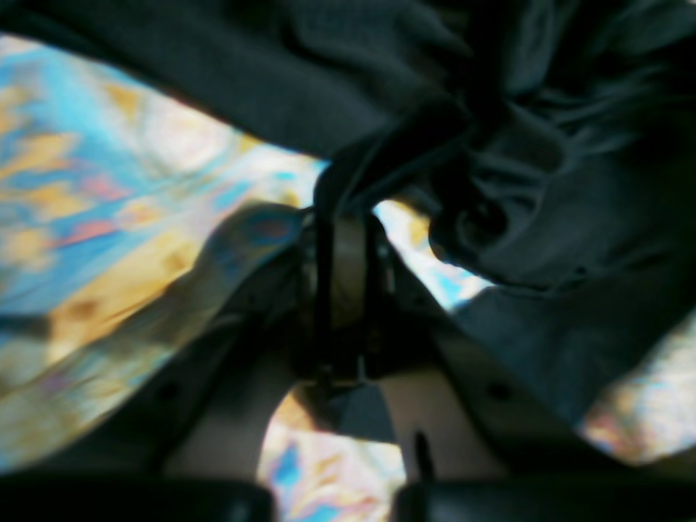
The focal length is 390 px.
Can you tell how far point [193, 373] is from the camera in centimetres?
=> 6.5 centimetres
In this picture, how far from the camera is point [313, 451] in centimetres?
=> 18.3 centimetres
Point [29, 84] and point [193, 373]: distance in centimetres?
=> 13.6 centimetres
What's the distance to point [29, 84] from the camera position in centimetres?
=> 13.4 centimetres
